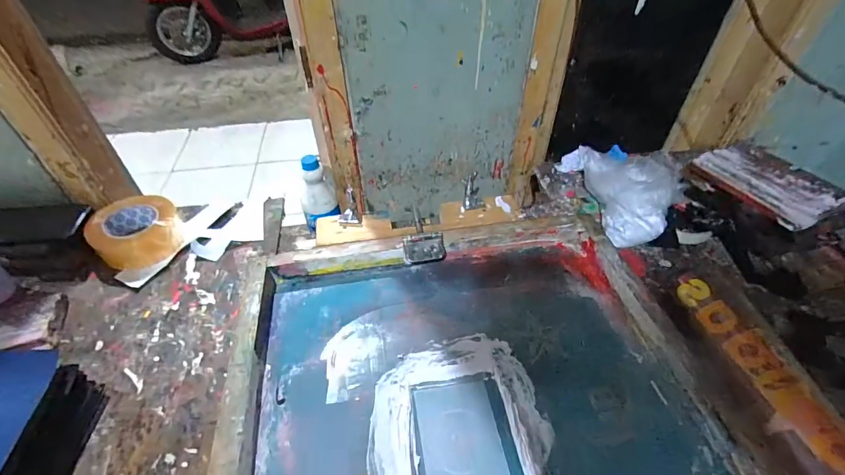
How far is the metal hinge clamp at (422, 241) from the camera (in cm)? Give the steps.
Edge pixels: (414, 205), (414, 265)
True span ≈ 9.4 cm
Span in the image = 265 − 205 = 60 px
Focal length ≈ 410 px
Distance from the camera = focal length × true span ÷ span in the image = 410 × 9.4 ÷ 60 = 64.2 cm
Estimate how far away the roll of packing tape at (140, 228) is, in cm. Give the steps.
Edge pixels: (83, 233), (185, 233)
True span ≈ 17.1 cm
Span in the image = 185 − 83 = 102 px
Distance from the camera = focal length × true span ÷ span in the image = 410 × 17.1 ÷ 102 = 68.7 cm
